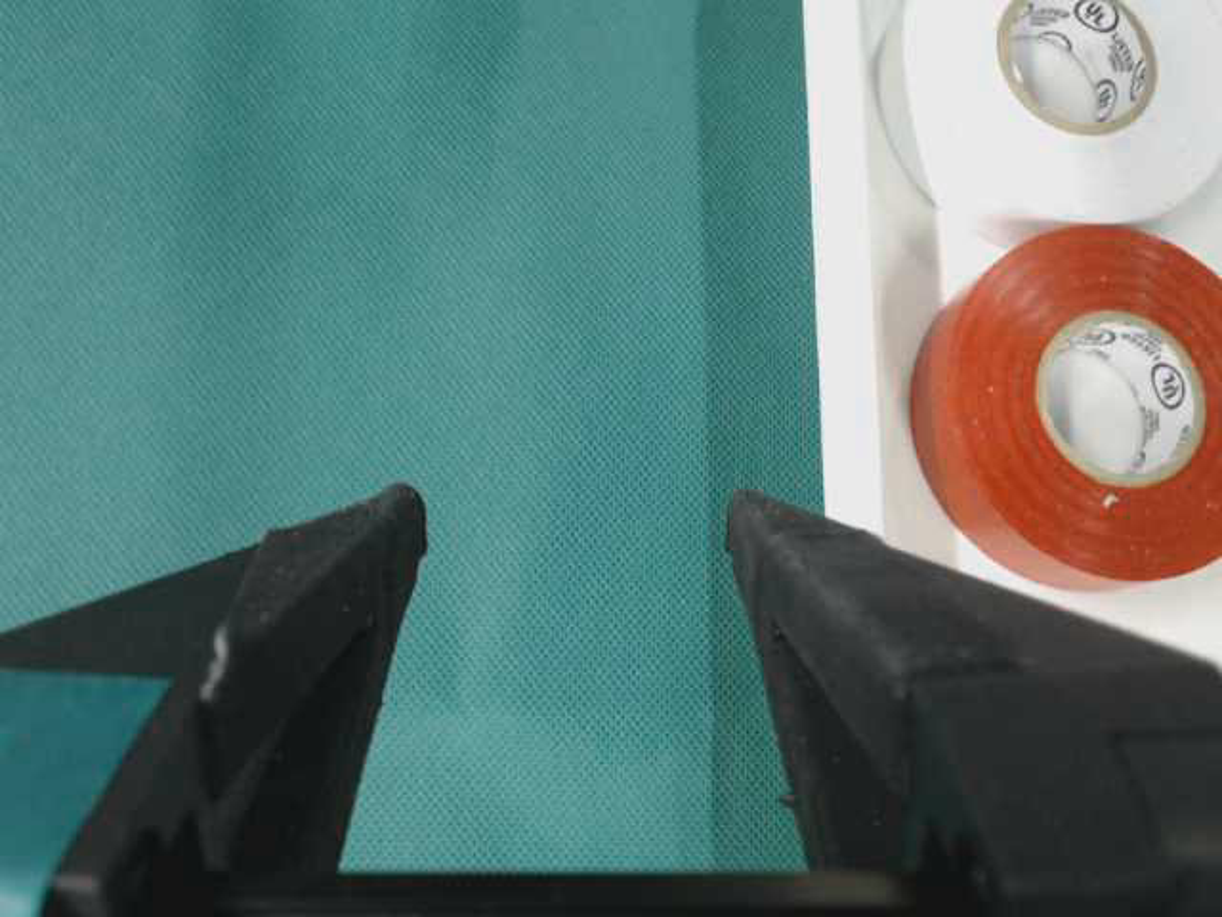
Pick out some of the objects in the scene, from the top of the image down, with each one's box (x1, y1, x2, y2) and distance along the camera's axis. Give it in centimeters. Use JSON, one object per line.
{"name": "white electrical tape roll", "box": [878, 0, 1222, 239], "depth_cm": 25.9}
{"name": "white box", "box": [804, 0, 1222, 663], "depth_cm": 26.9}
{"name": "red electrical tape roll", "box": [911, 227, 1222, 588], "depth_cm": 24.3}

